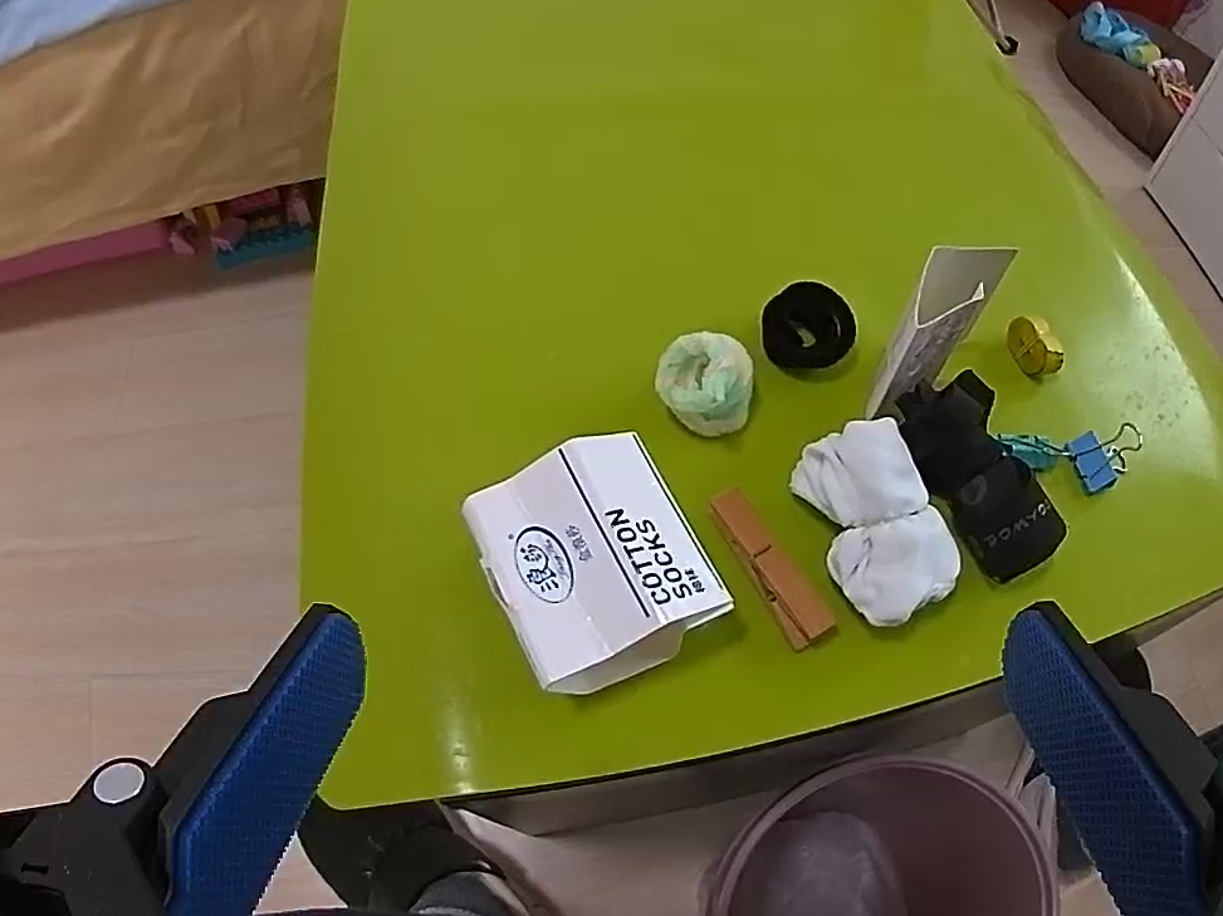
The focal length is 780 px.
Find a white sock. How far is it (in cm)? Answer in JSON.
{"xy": [901, 563], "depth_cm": 24.3}
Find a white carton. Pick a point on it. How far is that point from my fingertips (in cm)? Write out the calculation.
Where the fingertips would meet: pixel (682, 604), depth ≈ 13.1 cm
White carton: pixel (595, 563), depth ≈ 22.0 cm
Forward = object depth − fingertip depth = 22.0 − 13.1 = 8.9 cm
Right of the fingertips ≈ -2.6 cm
Down from the fingertips ≈ 1.2 cm
Straight-line distance = √(forward² + right² + down²) = √(8.9² + (-2.6)² + 1.2²) = 9.3 cm
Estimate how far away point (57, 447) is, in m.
0.645
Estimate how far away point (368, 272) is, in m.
0.328
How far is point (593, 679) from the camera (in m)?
0.220
